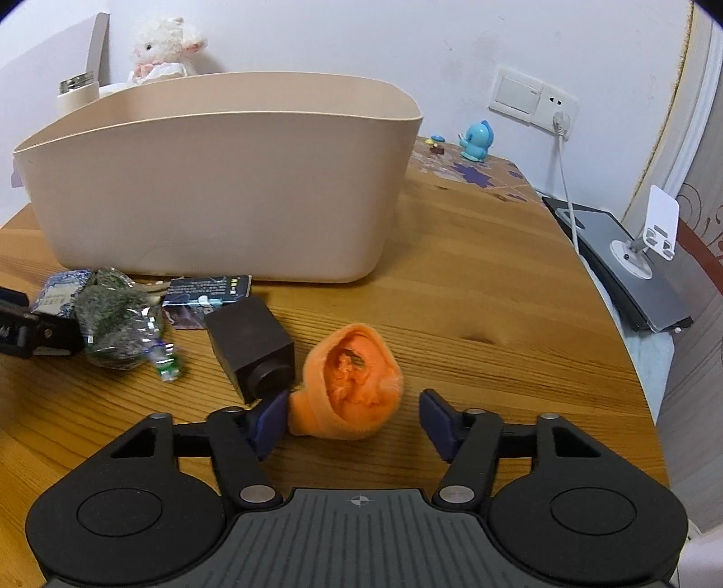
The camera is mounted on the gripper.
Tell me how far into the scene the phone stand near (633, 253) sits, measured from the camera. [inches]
17.6
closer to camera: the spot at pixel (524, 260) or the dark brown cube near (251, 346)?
dark brown cube near (251, 346)
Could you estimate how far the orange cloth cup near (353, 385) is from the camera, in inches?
5.3
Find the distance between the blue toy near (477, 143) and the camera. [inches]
18.5
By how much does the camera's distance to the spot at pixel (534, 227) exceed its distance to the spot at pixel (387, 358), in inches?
8.5
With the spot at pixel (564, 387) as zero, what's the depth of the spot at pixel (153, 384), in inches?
-1.5
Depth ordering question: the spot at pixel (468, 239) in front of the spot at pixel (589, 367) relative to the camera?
no
